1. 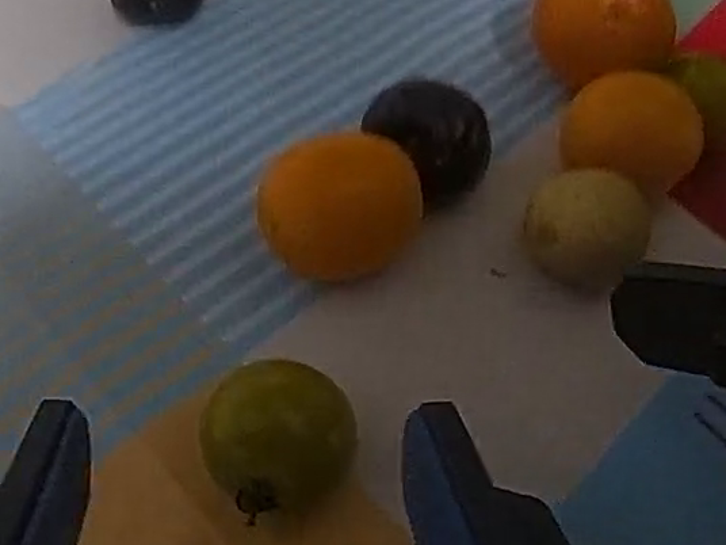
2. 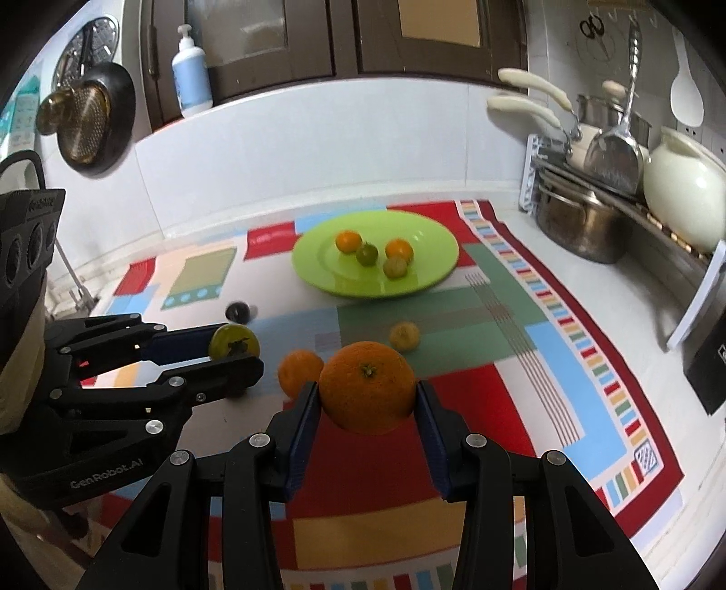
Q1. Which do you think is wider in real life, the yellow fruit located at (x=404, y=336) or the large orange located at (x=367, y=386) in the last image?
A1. The large orange.

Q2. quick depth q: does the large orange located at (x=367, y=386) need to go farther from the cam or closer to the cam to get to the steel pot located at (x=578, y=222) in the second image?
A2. Farther.

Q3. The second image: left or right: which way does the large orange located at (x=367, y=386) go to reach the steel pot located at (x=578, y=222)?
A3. Right.

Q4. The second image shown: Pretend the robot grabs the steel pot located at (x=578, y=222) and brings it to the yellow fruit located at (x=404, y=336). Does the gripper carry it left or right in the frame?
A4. Left.

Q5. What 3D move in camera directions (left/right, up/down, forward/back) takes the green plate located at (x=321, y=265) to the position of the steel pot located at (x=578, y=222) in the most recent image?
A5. 39 cm to the right; 8 cm up; 2 cm back.

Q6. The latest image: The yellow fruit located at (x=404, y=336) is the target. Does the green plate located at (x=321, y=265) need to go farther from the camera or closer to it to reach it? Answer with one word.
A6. Closer.

